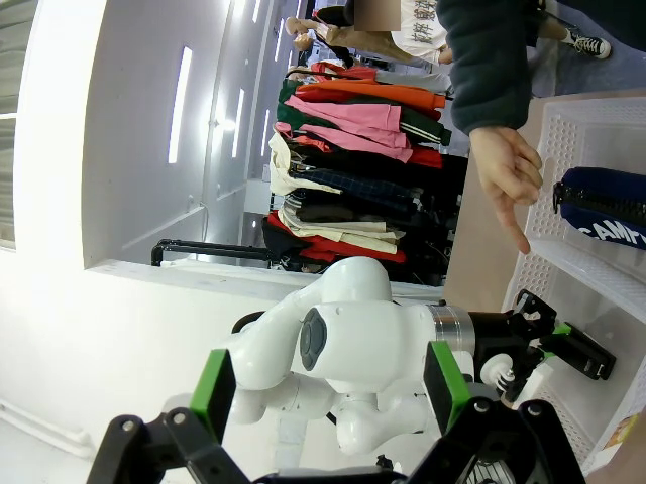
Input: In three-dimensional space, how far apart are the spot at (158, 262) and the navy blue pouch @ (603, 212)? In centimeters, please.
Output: ~233 cm.
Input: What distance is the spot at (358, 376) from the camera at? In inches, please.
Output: ~14 in.
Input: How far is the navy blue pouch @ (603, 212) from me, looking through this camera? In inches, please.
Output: ~12 in.
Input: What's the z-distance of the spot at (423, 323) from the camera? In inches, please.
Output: ~14 in.
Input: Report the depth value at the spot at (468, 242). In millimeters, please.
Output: ~849 mm.
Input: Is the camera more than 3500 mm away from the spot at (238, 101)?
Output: Yes.
